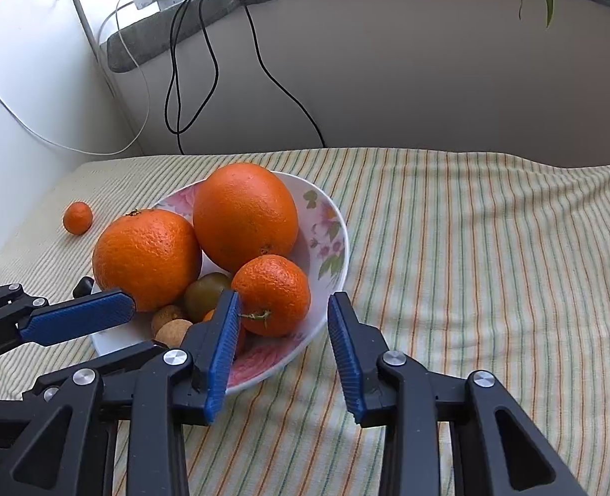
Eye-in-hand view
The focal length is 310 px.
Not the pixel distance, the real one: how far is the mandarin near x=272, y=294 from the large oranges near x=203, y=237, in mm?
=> Around 65 mm.
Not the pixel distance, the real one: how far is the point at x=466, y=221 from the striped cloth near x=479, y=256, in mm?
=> Around 31 mm.
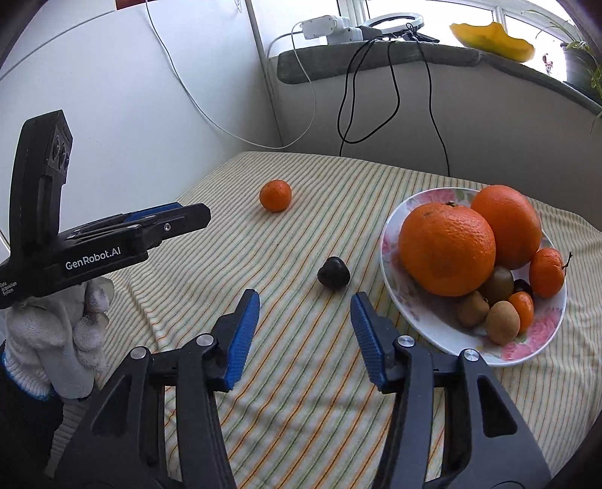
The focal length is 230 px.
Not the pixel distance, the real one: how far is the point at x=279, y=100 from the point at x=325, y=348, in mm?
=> Around 528 mm.
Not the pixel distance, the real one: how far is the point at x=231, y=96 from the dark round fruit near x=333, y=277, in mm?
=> Around 433 mm.
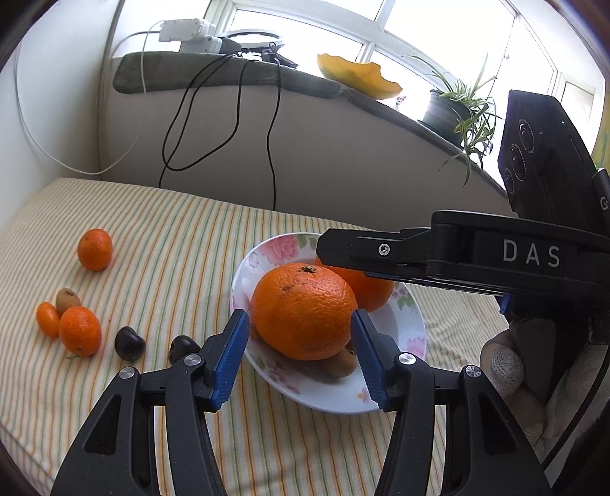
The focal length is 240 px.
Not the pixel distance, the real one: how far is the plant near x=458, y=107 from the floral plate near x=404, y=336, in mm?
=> Around 473 mm.
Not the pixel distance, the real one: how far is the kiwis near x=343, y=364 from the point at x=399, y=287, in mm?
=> Around 113 mm.
